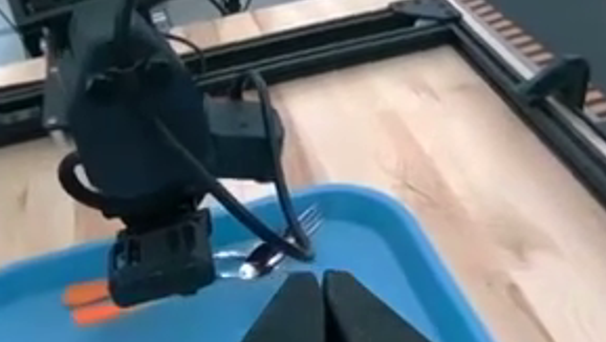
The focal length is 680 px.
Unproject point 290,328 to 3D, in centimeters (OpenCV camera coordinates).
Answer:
(-0.2, 1.9, 8.2)

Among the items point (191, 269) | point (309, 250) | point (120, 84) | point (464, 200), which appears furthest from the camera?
point (464, 200)

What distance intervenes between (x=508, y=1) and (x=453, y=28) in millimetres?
2105

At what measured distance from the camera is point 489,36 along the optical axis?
0.72 m

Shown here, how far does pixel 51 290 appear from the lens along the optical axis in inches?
19.88

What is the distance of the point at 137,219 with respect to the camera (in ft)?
1.27

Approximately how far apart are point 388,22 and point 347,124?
175mm

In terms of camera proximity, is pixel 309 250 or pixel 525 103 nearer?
pixel 309 250

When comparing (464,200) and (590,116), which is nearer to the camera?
(464,200)

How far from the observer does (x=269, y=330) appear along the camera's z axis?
81 millimetres

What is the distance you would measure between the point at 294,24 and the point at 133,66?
0.55 metres

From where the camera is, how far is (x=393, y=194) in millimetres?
563

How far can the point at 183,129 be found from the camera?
304 mm

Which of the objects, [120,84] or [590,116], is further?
[590,116]

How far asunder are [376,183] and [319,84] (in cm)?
16.7

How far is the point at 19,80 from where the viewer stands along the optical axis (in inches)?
29.96

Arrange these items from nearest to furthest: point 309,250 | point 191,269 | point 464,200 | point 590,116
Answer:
point 191,269 < point 309,250 < point 464,200 < point 590,116

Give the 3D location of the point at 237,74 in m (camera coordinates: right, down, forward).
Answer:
(-0.069, -0.100, 0.710)

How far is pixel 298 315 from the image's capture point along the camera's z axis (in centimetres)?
8.6

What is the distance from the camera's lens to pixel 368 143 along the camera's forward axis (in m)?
0.62

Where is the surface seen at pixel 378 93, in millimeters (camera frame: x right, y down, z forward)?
(72, -76, 683)

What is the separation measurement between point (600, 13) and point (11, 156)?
2.38 meters

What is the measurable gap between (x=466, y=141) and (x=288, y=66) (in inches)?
8.12
